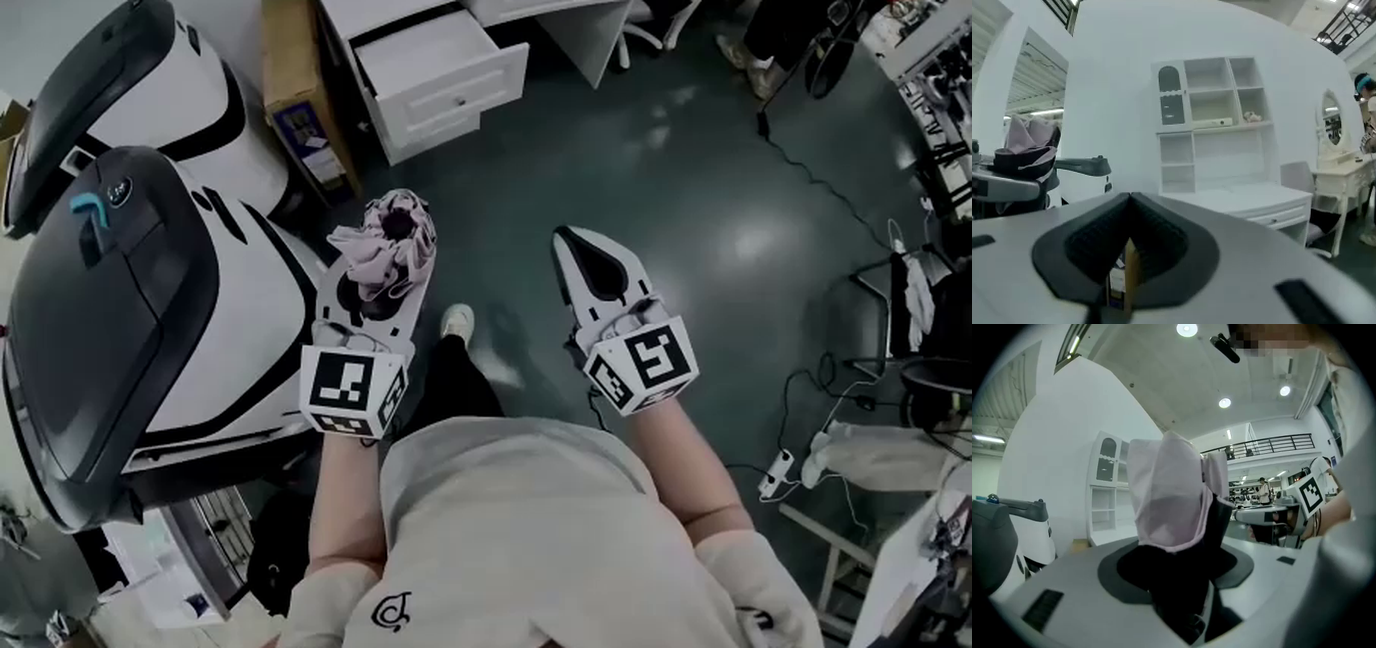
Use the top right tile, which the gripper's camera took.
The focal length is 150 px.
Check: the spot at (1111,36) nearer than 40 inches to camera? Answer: No.
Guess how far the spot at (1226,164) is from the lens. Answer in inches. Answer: 60.0 inches.
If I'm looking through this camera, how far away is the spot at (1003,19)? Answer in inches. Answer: 16.2 inches.
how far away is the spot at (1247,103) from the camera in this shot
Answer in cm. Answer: 137.2 centimeters.
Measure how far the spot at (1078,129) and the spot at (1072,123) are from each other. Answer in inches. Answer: 5.2 inches.
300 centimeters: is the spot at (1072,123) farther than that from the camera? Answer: No.
